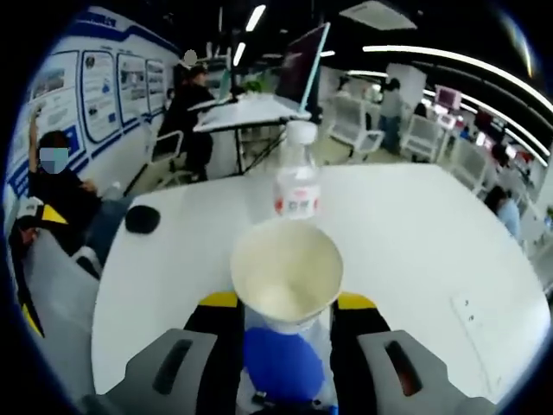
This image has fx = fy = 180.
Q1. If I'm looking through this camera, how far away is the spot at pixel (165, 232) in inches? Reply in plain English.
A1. 11.3 in, roughly.

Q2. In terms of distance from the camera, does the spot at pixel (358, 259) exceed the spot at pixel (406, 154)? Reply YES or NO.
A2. NO.

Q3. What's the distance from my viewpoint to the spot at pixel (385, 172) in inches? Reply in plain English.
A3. The camera is 19.9 in from the spot at pixel (385, 172).

